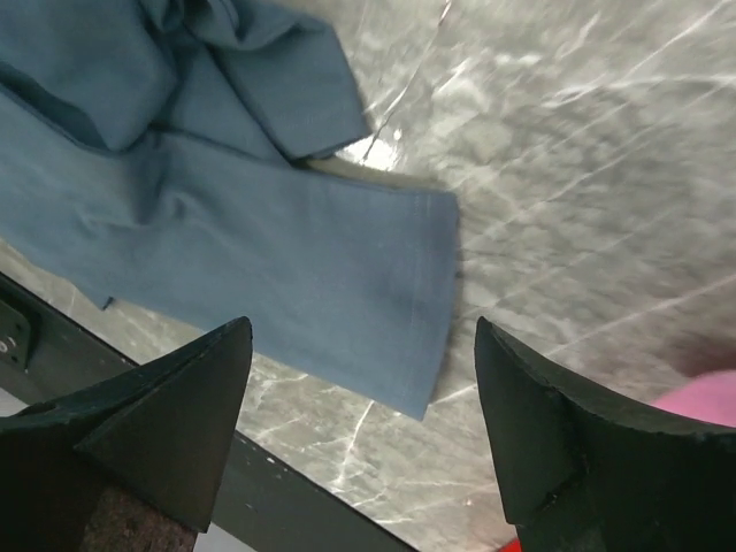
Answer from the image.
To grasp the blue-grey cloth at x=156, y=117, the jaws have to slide left.
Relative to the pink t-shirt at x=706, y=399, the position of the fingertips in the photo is higher.
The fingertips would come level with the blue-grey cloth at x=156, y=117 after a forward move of 4.8 inches.
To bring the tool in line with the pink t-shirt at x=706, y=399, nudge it right.
